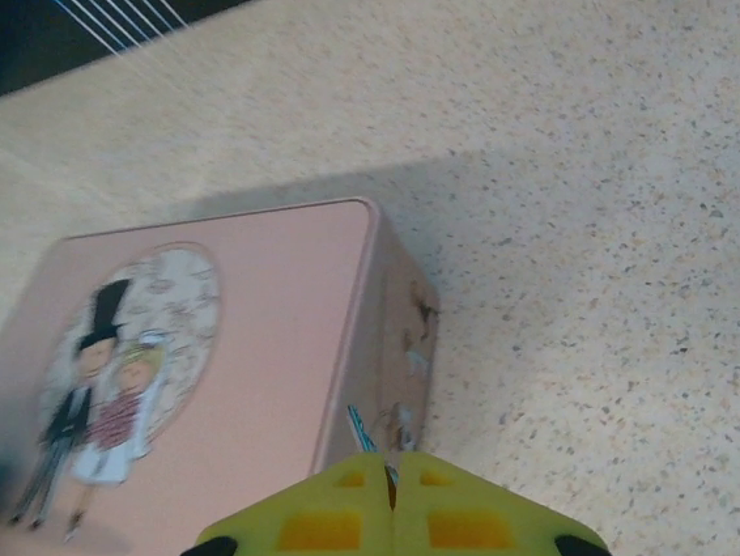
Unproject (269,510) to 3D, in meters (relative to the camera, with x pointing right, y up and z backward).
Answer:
(-0.014, -0.032, -0.070)

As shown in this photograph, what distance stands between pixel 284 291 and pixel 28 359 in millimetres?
164

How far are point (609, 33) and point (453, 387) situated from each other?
23.1 centimetres

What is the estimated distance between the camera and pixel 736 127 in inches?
9.79

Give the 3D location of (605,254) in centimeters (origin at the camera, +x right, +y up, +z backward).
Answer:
(11.9, 1.2, -25.5)

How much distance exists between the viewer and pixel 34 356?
0.273 meters

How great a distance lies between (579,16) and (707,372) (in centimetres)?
23.0

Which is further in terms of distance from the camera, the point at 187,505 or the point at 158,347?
the point at 158,347

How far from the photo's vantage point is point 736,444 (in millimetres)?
201

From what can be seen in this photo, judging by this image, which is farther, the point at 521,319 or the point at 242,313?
the point at 521,319

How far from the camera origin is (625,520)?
0.209m

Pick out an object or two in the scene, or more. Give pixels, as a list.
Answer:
- key (356, 427)

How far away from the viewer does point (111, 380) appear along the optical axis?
0.235 m

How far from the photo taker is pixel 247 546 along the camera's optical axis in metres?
0.062

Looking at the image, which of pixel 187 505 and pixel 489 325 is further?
pixel 489 325

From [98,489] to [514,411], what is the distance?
0.187 m

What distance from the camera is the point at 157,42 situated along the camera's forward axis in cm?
55.8

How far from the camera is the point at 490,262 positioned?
283mm
